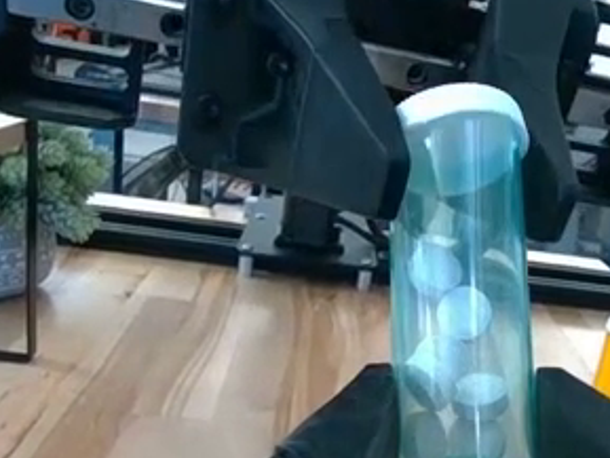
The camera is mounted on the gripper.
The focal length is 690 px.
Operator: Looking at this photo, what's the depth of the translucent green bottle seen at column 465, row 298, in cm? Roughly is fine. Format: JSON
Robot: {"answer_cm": 11}
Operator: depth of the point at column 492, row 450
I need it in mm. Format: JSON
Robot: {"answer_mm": 97}
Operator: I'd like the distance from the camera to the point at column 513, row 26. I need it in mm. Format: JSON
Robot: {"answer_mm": 149}
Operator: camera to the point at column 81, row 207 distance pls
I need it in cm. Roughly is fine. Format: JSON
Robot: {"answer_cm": 53}
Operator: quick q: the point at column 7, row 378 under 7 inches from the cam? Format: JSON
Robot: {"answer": false}
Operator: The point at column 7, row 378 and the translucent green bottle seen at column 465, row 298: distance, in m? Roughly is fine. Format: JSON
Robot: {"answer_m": 0.38}
